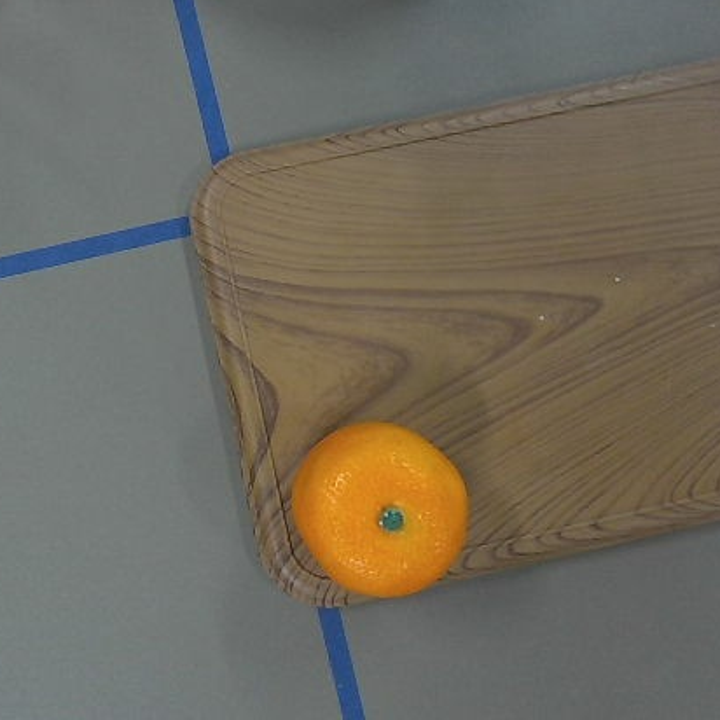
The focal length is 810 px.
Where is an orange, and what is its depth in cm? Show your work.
Position in the image: (380, 500)
Edge pixels: (316, 445), (444, 572)
Size in the image = √((444 − 316)² + (572 − 445)²) = 180 px
Real size ≈ 7.1 cm
Depth = focal length × real size ÷ size in the image = 810 × 7.1 ÷ 180 = 31.9 cm
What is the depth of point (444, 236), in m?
0.389
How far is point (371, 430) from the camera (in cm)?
34.3
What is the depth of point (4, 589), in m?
0.375
